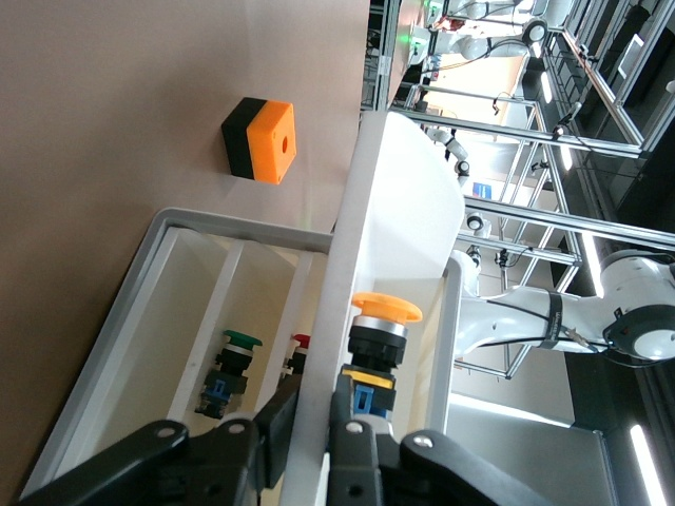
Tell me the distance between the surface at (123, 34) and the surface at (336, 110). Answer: ~75.6 centimeters
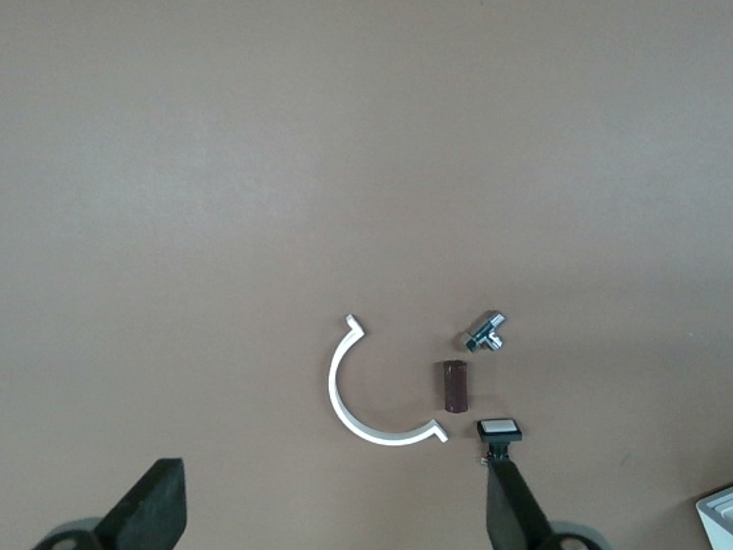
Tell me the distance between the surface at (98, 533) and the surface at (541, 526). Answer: ~10.1 centimeters
